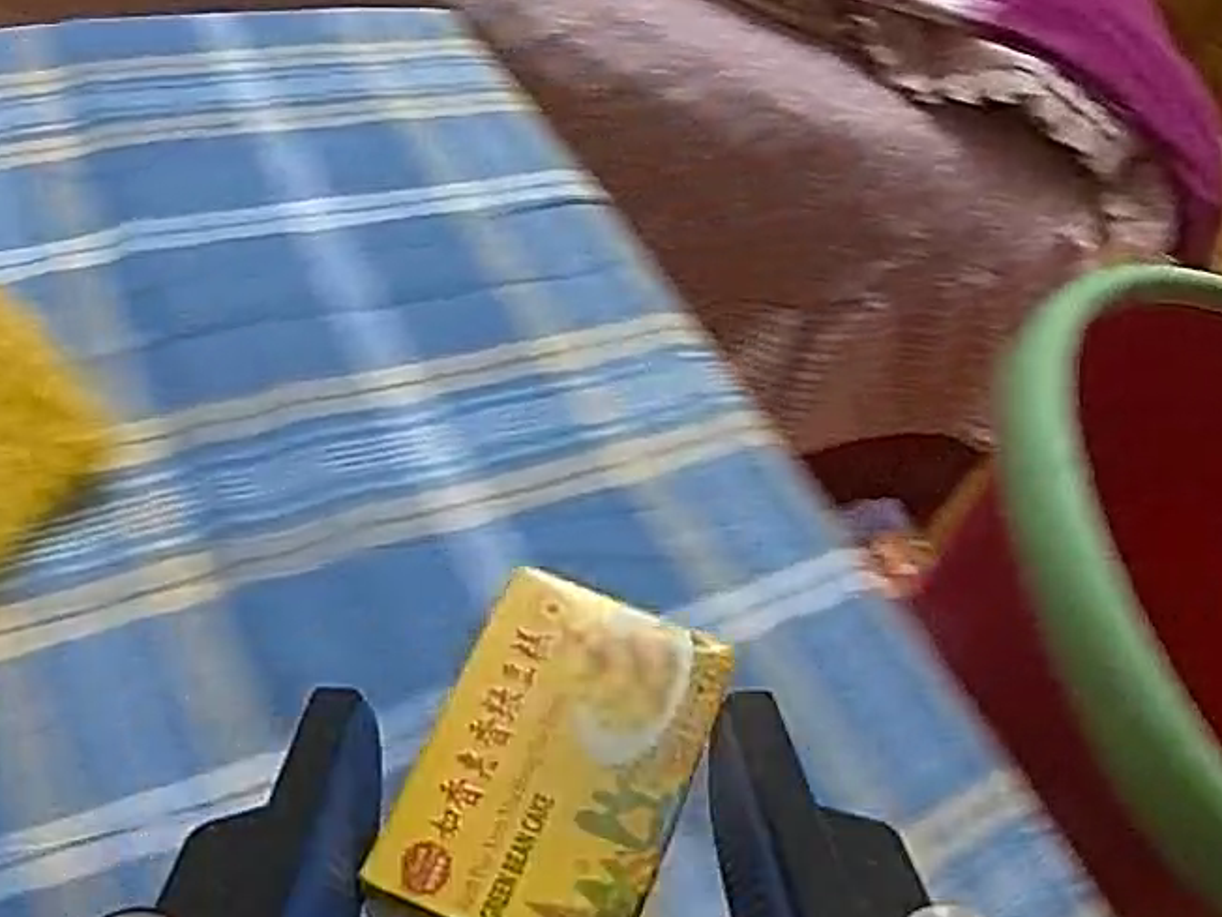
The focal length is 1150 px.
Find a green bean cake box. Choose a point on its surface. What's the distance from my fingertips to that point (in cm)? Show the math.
Where the fingertips would meet: at (554, 727), depth ≈ 13.1 cm
Green bean cake box: at (553, 801), depth ≈ 11.1 cm
Forward = object depth - fingertip depth = 11.1 - 13.1 = -2.0 cm
Right of the fingertips ≈ 0.0 cm
Down from the fingertips ≈ 0.2 cm
Total distance = √(forward² + right² + down²) = √((-2.0)² + 0.0² + 0.2²) = 2.0 cm
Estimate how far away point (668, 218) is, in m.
0.718
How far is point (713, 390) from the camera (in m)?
0.307
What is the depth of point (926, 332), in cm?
70.0
